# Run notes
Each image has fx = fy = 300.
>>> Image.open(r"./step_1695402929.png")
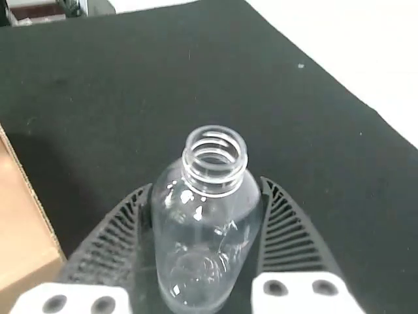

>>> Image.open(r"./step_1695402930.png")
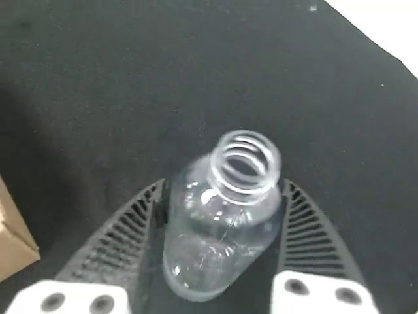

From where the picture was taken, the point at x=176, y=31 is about 26.7 cm away.
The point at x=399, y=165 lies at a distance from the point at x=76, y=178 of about 23.5 cm.
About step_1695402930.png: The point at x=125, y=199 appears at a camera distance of 18.5 cm.
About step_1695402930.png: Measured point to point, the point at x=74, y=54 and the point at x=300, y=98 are 18.6 cm apart.
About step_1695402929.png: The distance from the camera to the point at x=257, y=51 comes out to 39.8 cm.
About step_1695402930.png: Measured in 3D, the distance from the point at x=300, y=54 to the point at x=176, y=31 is 11.5 cm.
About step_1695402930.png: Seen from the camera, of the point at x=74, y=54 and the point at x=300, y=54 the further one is the point at x=300, y=54.
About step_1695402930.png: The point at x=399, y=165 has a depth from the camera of 22.9 cm.
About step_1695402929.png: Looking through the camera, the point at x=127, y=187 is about 25.0 cm away.
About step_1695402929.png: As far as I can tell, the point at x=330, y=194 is 28.0 cm from the camera.
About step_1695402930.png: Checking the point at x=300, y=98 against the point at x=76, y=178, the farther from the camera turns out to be the point at x=300, y=98.
